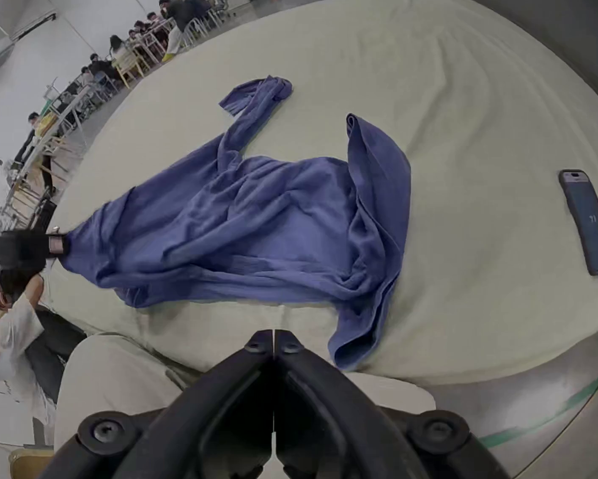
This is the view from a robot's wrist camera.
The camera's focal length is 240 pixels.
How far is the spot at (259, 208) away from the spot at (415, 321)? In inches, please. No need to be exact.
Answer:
9
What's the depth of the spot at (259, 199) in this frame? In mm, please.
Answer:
319
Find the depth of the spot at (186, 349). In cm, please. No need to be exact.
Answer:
28
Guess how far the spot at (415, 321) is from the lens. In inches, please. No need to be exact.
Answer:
9
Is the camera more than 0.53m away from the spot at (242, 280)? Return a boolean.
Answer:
False
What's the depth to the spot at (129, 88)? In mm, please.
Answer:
3493
